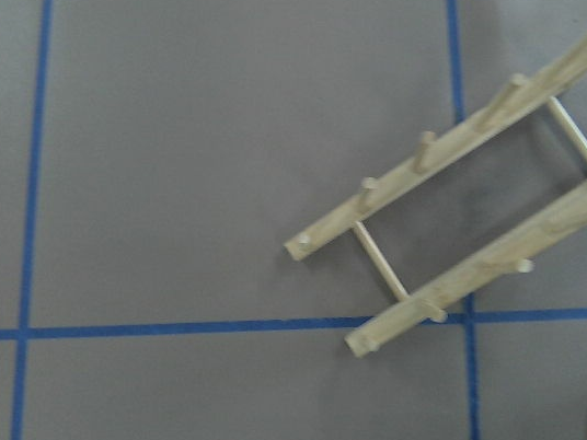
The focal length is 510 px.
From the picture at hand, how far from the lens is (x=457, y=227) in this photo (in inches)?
18.45

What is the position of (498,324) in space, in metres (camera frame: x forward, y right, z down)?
(0.454, 0.185, 0.094)

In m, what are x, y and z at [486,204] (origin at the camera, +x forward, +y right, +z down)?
(0.471, 0.180, -0.015)

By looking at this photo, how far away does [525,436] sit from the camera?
43.9cm

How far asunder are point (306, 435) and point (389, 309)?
0.435ft

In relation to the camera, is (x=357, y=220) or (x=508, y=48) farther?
(x=508, y=48)

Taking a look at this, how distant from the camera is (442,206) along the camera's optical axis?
18.58 inches

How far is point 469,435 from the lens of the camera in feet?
1.443

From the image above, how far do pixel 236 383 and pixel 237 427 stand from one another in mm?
37

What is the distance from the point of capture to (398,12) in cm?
50.5

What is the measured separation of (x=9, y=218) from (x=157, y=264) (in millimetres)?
147

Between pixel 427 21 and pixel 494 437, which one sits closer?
pixel 494 437

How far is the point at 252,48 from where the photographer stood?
1.643 ft

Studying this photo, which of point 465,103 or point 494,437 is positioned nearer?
point 494,437

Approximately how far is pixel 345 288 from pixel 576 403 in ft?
0.745

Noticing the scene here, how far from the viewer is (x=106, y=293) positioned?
1.524ft

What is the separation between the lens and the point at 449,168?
1.567ft

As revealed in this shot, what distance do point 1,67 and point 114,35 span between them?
0.114m

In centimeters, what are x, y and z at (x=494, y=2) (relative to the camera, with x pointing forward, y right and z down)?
(50.5, 19.9, -21.5)

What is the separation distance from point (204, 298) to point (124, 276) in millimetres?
76

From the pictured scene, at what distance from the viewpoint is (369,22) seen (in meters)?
0.504
